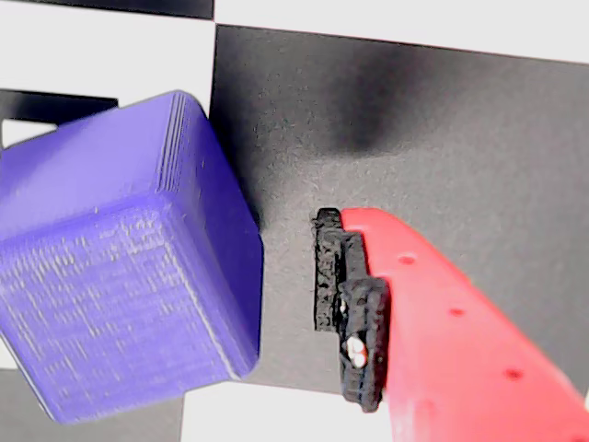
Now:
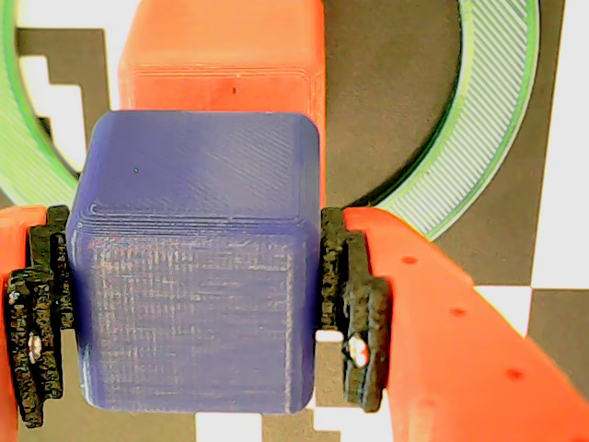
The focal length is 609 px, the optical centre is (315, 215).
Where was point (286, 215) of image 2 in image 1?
moved
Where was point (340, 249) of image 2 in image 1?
moved
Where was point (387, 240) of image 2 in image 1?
moved
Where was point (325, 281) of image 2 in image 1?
moved
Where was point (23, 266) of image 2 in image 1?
out of view
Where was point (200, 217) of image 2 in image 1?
moved
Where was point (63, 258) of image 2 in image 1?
out of view
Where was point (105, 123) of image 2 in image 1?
out of view
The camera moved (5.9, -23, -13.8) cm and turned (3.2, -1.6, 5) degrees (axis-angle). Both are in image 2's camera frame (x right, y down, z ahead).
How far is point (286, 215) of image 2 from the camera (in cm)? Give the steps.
In image 1: it moved, so can't triangulate
Estimated depth ≈ 11.3 cm
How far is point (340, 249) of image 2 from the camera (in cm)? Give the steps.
In image 1: it moved, so can't triangulate
Estimated depth ≈ 11.8 cm
